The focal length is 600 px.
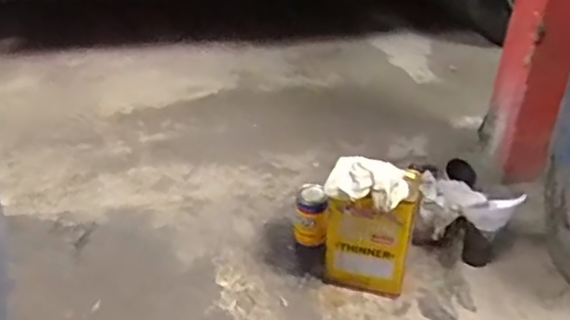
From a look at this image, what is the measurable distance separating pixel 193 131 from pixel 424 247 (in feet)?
3.07

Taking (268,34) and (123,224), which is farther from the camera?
(268,34)

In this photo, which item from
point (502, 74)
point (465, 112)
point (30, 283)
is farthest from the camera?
point (465, 112)

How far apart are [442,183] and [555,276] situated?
12.05 inches

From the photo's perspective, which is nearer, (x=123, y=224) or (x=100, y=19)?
(x=123, y=224)

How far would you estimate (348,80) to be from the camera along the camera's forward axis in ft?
6.97

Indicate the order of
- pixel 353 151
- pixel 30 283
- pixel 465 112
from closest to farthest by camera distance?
pixel 30 283 → pixel 353 151 → pixel 465 112

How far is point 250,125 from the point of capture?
1.95 metres

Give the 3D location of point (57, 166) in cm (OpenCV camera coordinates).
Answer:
(-65.6, 1.7, 173.4)

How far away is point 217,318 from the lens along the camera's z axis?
4.014 feet

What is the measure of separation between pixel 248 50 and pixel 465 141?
87.9cm

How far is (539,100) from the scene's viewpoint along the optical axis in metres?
1.46

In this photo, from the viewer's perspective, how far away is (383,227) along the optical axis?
116.1cm

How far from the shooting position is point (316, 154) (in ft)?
6.22

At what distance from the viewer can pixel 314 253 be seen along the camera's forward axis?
1379 mm

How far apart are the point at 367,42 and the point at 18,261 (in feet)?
5.15

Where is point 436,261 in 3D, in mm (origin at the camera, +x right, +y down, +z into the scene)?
(342, 229, 1358)

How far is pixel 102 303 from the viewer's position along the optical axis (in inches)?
48.65

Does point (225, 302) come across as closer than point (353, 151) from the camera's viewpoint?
Yes

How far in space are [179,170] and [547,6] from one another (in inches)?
41.85

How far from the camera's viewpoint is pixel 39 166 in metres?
1.74

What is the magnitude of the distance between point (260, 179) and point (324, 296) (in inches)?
19.05

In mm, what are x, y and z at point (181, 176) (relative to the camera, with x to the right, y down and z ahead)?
(-299, 47, 1737)
